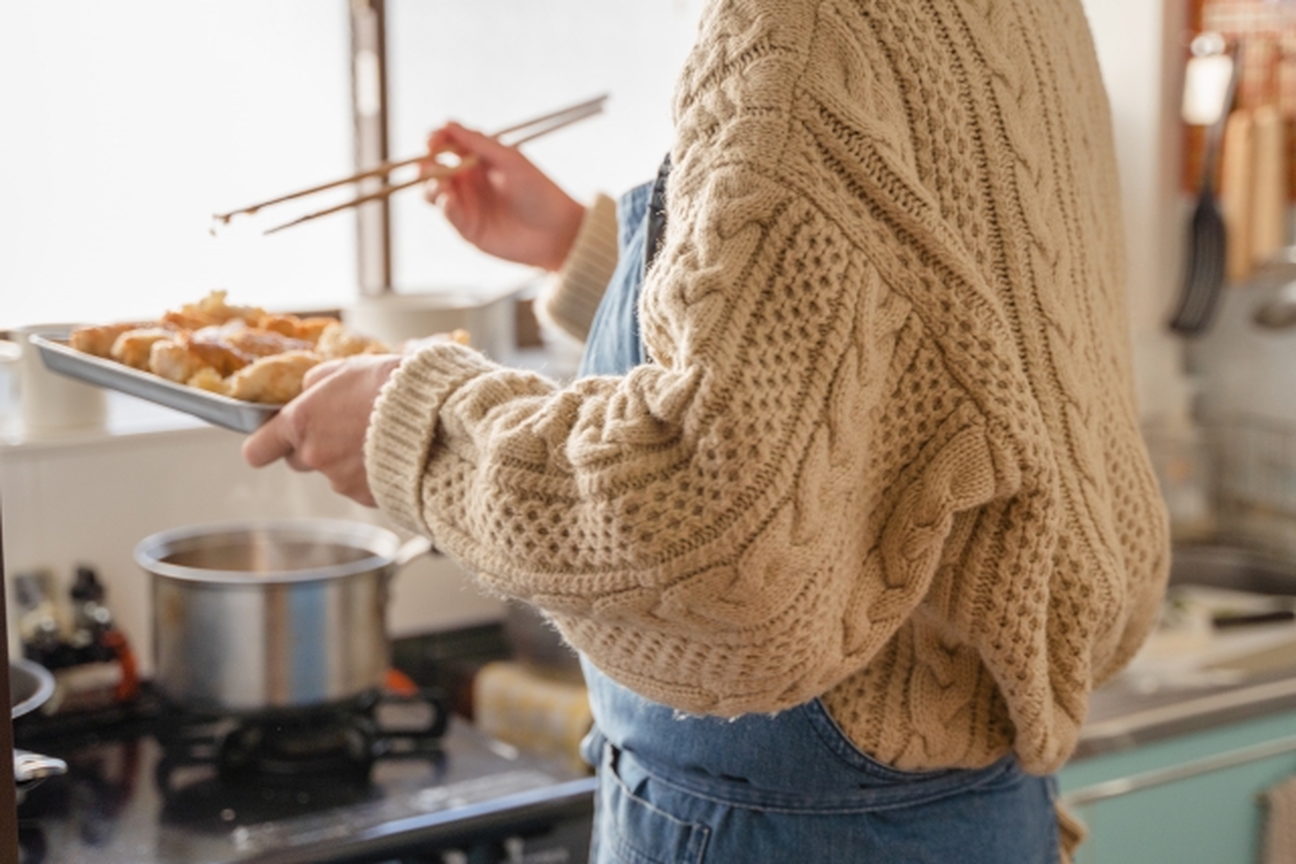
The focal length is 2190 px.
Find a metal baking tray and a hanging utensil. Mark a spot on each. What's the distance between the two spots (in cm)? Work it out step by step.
Metal baking tray: pixel (152, 387), depth ≈ 124.1 cm
Hanging utensil: pixel (1207, 199), depth ≈ 221.9 cm
Difference in the image plane ≈ 87.5 cm
Depth difference = 221.9 − 124.1 = 97.8 cm
Total distance = √(difference in the image plane² + depth difference²) = √(87.5² + 97.8²) = 131.2 cm
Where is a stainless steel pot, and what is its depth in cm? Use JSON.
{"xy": [272, 612], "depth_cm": 158.2}
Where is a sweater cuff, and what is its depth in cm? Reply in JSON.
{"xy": [414, 425], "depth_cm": 111.7}
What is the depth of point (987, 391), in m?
1.065
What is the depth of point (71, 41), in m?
1.853
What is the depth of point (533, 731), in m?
1.809
